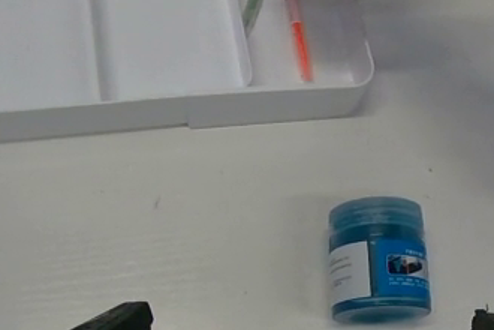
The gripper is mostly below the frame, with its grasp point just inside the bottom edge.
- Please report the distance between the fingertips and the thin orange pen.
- 0.39 metres
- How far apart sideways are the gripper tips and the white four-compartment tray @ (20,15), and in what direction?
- left: 0.22 metres
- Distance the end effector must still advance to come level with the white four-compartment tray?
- 0.32 metres
